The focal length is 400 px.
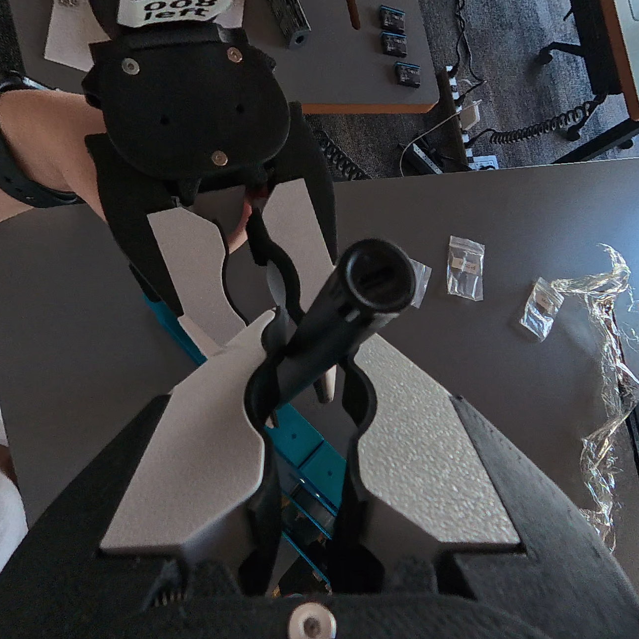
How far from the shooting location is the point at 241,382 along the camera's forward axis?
0.10m

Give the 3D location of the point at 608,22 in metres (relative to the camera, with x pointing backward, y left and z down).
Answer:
(-1.216, -0.824, -0.833)

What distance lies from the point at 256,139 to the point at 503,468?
152 millimetres

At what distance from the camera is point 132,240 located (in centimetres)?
15.5

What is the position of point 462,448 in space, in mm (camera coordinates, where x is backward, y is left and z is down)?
(-79, -29, 27)

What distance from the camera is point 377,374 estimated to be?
0.10 metres

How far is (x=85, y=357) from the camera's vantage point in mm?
284

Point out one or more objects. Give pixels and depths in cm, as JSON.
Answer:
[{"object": "black screwdriver", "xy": [336, 319], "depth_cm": 8.6}, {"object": "blue assembly", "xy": [321, 458], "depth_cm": 25.2}]

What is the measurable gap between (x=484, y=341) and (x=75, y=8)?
783 millimetres

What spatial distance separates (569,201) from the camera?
47.0cm

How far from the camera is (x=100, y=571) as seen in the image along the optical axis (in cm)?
5.7

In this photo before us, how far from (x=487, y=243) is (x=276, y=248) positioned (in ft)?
1.03

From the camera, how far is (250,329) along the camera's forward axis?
122 millimetres

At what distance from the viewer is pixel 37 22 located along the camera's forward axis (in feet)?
2.11
